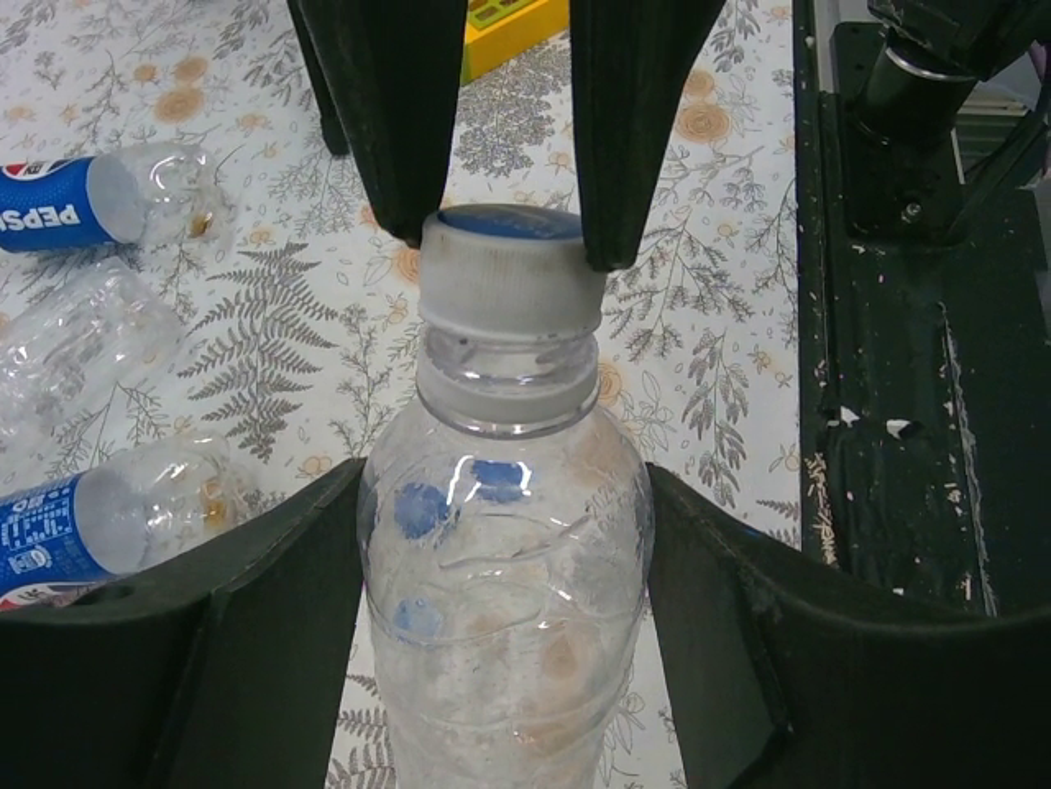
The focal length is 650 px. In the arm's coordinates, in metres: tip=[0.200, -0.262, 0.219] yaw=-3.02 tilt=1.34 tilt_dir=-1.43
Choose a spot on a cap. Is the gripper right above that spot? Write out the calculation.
Cap: at (504, 272)
Spot straight below the gripper: (506, 478)
Error right in the image ≈ 0.006 m
Error up in the image ≈ 0.006 m
Image right, in the arm's axes = (cos(yaw), sin(yaw)) = (cos(-3.02), sin(-3.02)) = (-0.993, -0.121)
Image up, in the arm's axes = (-sin(yaw), cos(yaw)) = (0.121, -0.993)
Move = error right × image right + error up × image up = 0.006 × (-0.993, -0.121) + 0.006 × (0.121, -0.993) = (-0.005, -0.007) m
Goal = tip + move = (0.200, -0.262) + (-0.005, -0.007) = (0.195, -0.269) m
Length of the move = √((-0.005)² + (-0.007)²) = 0.009 m
Lined up (within 0.02 m)? 0.009 < 0.02, so yes
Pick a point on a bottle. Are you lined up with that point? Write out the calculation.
Bottle: at (504, 505)
Spot straight below the gripper: (506, 478)
Error right in the image ≈ 0.004 m
Error up in the image ≈ -0.018 m
Image right, in the arm's axes = (cos(yaw), sin(yaw)) = (cos(-3.02), sin(-3.02)) = (-0.993, -0.121)
Image up, in the arm's axes = (-sin(yaw), cos(yaw)) = (0.121, -0.993)
Move = error right × image right + error up × image up = 0.004 × (-0.993, -0.121) + (-0.018) × (0.121, -0.993) = (-0.006, 0.017) m
Goal = tip + move = (0.200, -0.262) + (-0.006, 0.017) = (0.194, -0.245) m
Length of the move = √((-0.006)² + 0.017²) = 0.018 m
Lined up (within 0.02 m)? 0.018 < 0.02, so yes
